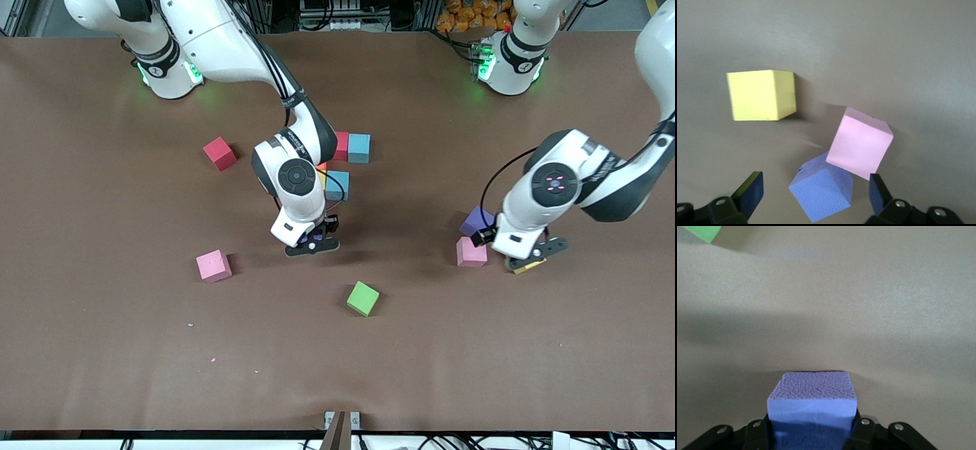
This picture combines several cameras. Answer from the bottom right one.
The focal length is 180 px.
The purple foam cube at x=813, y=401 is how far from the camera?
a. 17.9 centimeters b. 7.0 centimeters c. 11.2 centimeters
c. 11.2 centimeters
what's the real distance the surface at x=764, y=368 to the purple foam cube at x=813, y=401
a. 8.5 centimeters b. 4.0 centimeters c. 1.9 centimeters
a. 8.5 centimeters
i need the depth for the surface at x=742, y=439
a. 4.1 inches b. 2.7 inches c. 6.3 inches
a. 4.1 inches
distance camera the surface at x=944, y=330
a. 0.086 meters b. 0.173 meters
b. 0.173 meters
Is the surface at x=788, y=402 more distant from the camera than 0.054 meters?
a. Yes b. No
a. Yes
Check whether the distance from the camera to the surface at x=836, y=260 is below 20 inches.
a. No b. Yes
b. Yes
